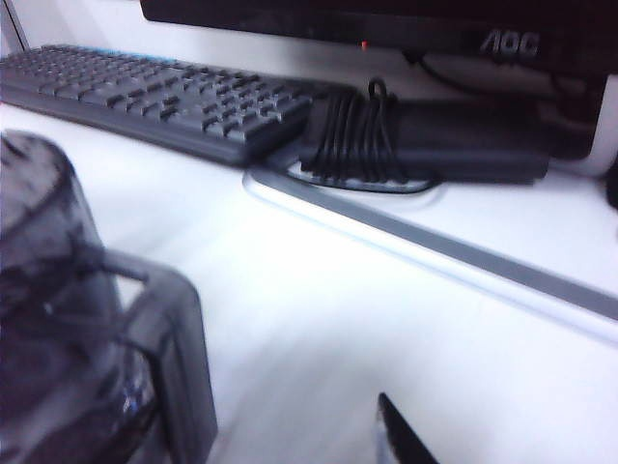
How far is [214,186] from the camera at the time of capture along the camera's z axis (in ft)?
0.953

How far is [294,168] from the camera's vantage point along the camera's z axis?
0.285m

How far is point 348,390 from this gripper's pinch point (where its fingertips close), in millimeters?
70

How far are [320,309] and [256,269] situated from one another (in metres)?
0.043

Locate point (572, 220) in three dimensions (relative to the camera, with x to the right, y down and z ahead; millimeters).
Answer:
(137, -5, 235)

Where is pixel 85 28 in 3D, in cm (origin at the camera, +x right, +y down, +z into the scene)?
(-27.8, -24.5, 53.4)

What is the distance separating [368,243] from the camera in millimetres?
231

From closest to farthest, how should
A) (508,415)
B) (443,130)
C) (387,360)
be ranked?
(508,415) < (387,360) < (443,130)

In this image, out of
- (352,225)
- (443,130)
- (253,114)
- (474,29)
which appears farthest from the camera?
(253,114)

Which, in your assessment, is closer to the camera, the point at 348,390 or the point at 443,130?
the point at 348,390

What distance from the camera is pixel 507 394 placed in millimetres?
155

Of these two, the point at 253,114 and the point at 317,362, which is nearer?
the point at 317,362

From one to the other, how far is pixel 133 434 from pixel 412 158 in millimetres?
216

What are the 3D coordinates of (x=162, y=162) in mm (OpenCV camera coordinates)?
(-111, -50, 322)

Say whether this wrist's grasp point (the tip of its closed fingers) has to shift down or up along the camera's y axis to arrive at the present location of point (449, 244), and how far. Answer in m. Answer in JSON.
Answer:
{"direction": "up", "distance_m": 0.030}

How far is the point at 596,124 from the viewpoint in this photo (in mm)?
231

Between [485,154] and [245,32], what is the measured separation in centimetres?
16.4

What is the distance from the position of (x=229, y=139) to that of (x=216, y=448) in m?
0.190

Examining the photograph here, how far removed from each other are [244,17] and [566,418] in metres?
0.260

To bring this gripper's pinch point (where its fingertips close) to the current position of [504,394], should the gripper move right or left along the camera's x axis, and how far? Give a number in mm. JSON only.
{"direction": "right", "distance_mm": 76}

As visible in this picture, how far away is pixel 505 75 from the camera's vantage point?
273mm

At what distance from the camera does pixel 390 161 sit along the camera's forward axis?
0.263 m

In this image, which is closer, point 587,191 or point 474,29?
point 474,29

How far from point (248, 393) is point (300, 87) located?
257 mm

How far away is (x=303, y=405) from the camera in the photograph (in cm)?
15.6

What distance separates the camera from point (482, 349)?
17.2 centimetres

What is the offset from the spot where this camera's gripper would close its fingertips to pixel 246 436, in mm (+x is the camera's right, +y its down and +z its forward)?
(-14, 32, 52)
